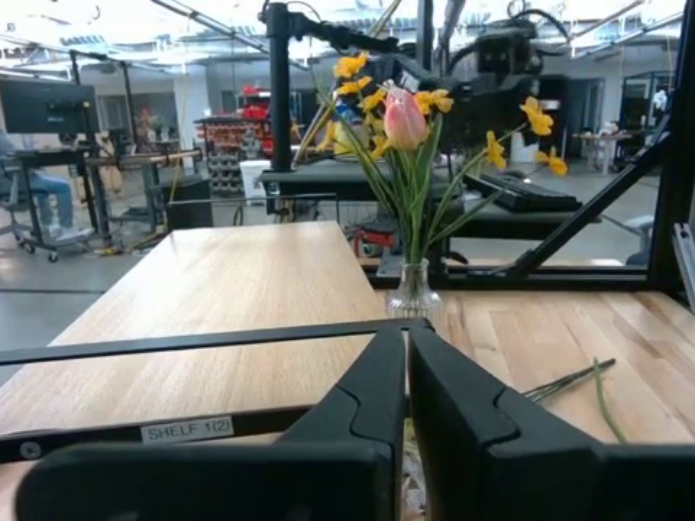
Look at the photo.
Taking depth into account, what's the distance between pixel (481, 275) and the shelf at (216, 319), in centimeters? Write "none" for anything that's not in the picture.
around 55.4 centimeters
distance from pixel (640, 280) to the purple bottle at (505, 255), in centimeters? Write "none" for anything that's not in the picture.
none
